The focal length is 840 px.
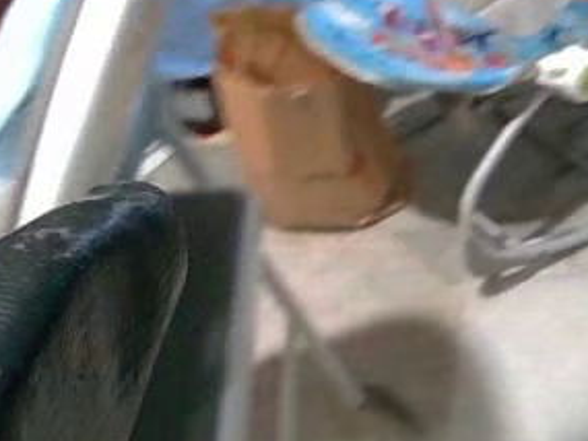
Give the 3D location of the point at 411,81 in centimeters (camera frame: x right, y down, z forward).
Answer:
(14.1, -16.7, 98.7)

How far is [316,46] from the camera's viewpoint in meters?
1.06

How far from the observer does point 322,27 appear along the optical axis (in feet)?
3.68

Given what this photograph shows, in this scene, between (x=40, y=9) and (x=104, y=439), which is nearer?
(x=104, y=439)

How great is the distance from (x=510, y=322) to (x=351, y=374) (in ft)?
0.73

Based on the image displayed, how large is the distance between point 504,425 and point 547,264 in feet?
0.91

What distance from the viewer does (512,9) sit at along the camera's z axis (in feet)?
4.38

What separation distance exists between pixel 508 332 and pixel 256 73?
51.9cm

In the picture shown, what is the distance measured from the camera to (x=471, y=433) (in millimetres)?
991

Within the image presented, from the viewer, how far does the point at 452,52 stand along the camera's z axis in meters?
1.22

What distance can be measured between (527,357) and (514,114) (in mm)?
330

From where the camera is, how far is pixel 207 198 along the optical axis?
0.81 meters

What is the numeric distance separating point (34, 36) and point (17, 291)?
1.600 feet

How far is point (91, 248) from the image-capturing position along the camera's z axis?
3.09 inches

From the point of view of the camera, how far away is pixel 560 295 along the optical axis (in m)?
1.12

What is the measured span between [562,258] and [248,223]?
57.2cm

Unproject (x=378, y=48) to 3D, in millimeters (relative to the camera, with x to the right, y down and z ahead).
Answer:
(111, -225, 1078)

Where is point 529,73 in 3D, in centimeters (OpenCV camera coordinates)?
(29.0, -18.2, 100.2)

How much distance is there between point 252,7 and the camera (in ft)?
4.17
